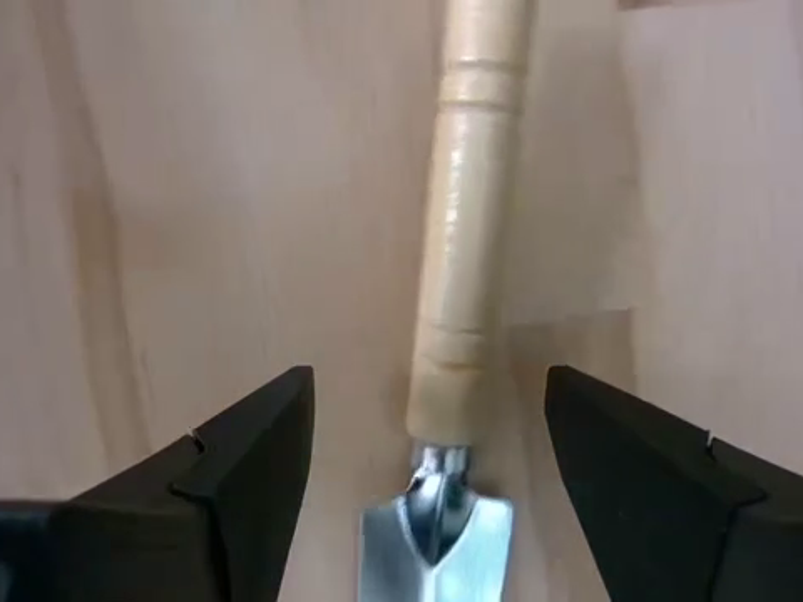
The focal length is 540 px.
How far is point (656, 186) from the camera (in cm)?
13.1
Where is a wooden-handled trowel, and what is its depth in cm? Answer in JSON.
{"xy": [435, 534], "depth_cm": 12.0}
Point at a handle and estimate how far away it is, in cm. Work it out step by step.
Position in the image: (442, 378)
Edges: (427, 216), (502, 224)
Size in pixels = √((502 − 427)² + (224 − 216)²) = 75 px
Actual size ≈ 1.5 cm
Distance from the camera = focal length × actual size ÷ size in pixels = 540 × 1.5 ÷ 75 = 10.8 cm
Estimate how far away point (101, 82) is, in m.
0.120
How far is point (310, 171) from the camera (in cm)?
12.4
